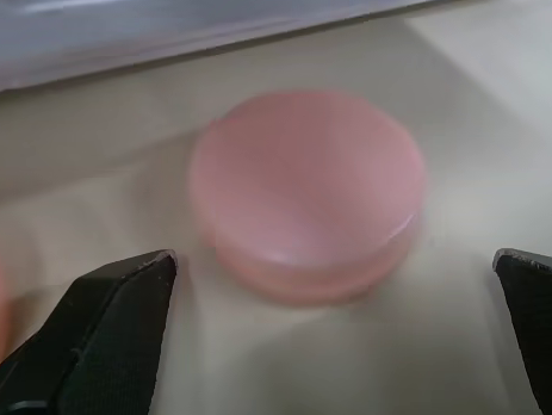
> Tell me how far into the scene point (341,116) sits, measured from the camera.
0.11 metres
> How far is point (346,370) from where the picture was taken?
0.10 metres
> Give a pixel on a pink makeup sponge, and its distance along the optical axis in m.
(306,191), 0.10 metres
